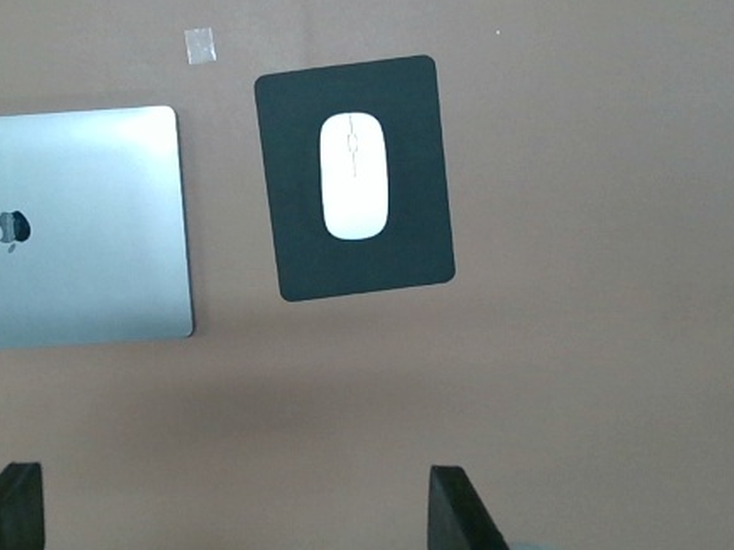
Query: Please estimate the real-world length of the white mouse near (350,140), taking its longest visible dimension. [cm] Round it.
Result: approx. 11 centimeters
Query: open gripper how much for the white mouse near (350,140), in cm? Round it.
Result: approx. 6 centimeters
Query: What is the depth value of the silver laptop near (5,230), in cm? Round it.
Result: approx. 59 centimeters
Query: In three-dimensional space, how far apart are the silver laptop near (5,230) and the white mouse near (350,140), in cm? Round it.
Result: approx. 32 centimeters
